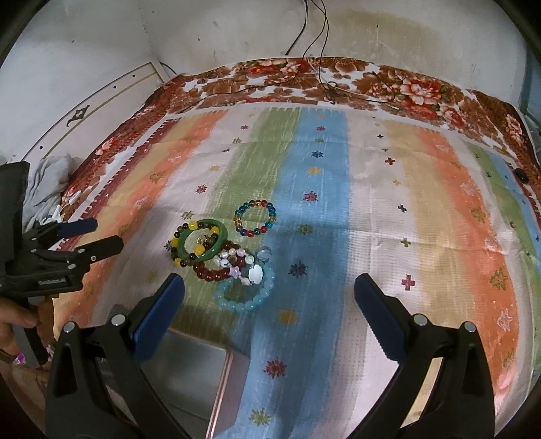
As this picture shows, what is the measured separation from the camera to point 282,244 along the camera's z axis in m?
0.265

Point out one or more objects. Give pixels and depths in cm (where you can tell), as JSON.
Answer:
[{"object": "dark red bead bracelet", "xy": [208, 272]}, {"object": "pale blue bead bracelet", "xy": [248, 305]}, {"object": "green bangle", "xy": [184, 245]}, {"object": "striped cover", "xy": [389, 209], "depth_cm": 27.1}, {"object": "open metal tin", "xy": [189, 378], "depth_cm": 11.5}, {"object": "multicolour bead bracelet", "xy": [255, 218]}]

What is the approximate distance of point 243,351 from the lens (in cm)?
18.8

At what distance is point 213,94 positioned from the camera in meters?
0.699

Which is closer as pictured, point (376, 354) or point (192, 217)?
point (376, 354)

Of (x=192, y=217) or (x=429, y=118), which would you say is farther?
(x=429, y=118)

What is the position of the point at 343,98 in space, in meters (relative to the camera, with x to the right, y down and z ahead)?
(0.232, -0.385, 0.555)

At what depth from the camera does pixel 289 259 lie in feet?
0.824

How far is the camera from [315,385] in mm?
149

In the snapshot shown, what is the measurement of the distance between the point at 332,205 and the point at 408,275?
0.147 metres

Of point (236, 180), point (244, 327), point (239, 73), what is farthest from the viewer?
point (239, 73)

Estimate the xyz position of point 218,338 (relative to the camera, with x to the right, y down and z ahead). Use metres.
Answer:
(-0.059, 0.134, 0.200)

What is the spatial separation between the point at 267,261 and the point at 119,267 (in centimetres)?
24.2

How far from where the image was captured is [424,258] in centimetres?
21.8

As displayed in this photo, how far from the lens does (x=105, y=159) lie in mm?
532

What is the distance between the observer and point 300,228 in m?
0.276

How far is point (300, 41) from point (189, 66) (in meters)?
0.638

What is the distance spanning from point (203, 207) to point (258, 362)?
24.3 centimetres
